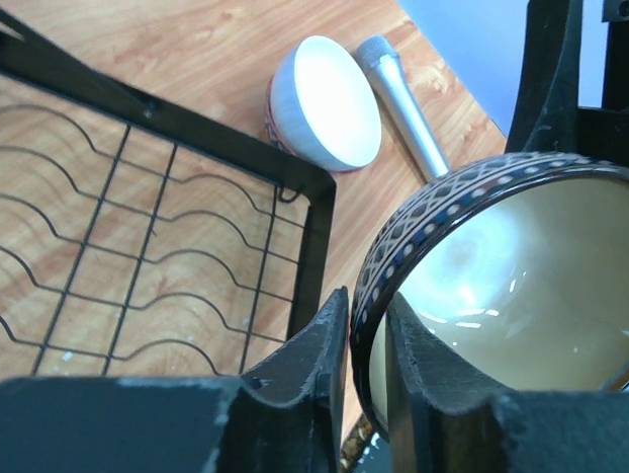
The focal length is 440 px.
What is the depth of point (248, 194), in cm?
38.2
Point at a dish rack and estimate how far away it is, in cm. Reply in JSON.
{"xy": [132, 227], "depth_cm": 33.1}
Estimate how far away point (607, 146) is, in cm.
19.7
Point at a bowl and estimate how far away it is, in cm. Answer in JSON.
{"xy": [324, 122], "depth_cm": 36.3}
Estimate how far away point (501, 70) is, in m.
0.67
